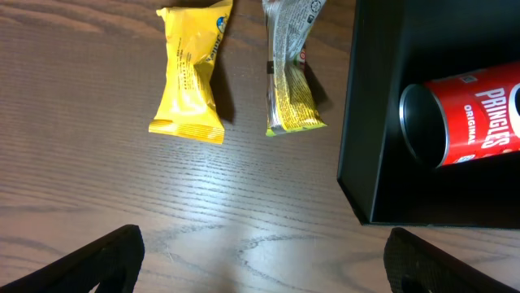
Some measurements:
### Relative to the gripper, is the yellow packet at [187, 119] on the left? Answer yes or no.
Yes

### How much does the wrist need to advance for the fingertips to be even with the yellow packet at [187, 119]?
About 0.136 m

